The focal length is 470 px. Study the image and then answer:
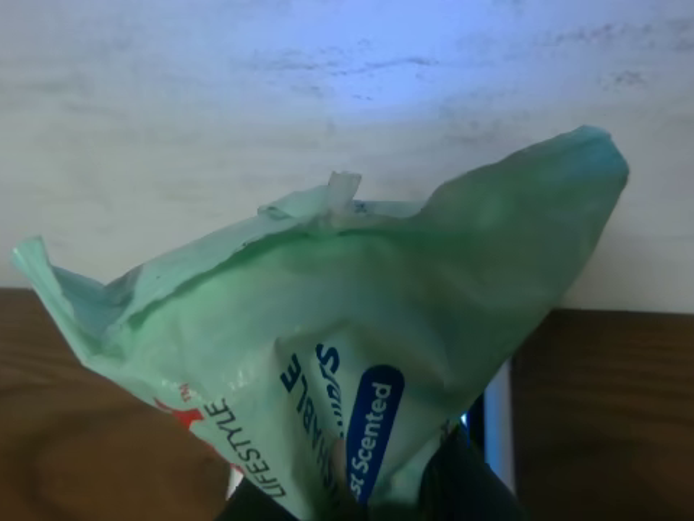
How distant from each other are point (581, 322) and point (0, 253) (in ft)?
1.178

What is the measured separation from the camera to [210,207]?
0.772 feet

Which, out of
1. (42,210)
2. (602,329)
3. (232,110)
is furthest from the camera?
(42,210)

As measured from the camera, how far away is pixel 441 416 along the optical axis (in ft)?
0.219

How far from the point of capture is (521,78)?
0.515 ft

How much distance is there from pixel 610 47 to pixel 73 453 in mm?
295

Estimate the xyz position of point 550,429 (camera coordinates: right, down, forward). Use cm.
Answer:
(9.1, 7.5, 20.9)

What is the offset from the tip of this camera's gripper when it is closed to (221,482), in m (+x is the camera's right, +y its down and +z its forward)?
(-0.058, 0.069, 0.124)

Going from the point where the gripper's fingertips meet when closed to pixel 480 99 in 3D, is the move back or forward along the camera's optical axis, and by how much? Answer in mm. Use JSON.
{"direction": "forward", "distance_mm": 70}

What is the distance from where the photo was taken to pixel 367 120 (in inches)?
7.15

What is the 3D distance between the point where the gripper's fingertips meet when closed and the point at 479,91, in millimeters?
125

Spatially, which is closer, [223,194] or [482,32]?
[482,32]

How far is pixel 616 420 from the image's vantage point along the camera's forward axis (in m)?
0.207

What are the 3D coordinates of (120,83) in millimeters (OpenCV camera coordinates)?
(-93, -72, 190)

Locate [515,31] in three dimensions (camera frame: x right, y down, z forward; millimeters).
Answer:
(53, -72, 146)

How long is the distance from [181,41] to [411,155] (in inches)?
3.80

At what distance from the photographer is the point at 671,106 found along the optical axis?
0.506 feet

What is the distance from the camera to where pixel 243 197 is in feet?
0.742

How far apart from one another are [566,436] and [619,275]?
79mm

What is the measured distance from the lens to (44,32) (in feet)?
0.591

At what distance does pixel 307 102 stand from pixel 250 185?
56 millimetres

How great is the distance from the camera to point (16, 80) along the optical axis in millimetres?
200

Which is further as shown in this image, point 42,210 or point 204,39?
point 42,210

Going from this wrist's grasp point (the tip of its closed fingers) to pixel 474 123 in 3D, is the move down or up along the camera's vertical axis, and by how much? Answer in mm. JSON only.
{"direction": "up", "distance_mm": 85}

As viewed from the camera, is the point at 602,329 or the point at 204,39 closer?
the point at 204,39

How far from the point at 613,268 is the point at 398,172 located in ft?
0.367

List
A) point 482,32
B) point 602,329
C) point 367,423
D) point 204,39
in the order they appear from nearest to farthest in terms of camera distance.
point 367,423, point 482,32, point 204,39, point 602,329
